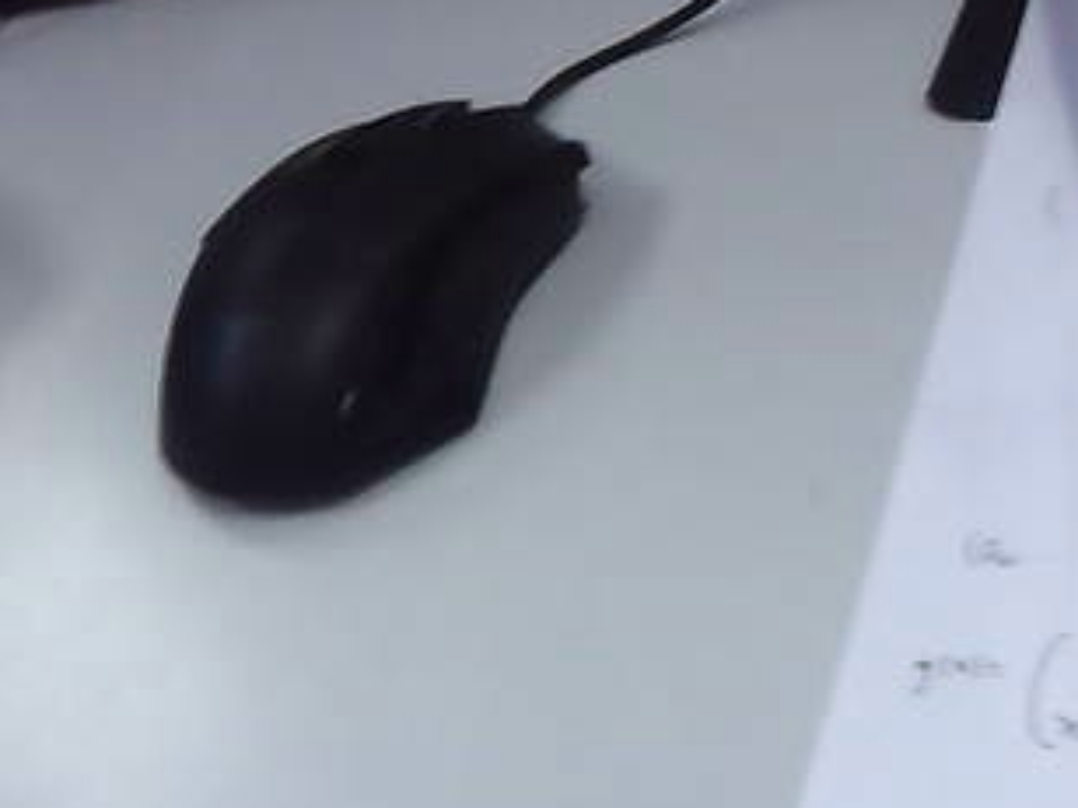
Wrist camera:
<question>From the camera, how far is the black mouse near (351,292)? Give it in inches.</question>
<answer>roughly 11.7 inches</answer>
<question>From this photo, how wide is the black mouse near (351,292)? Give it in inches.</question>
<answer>roughly 2.4 inches</answer>
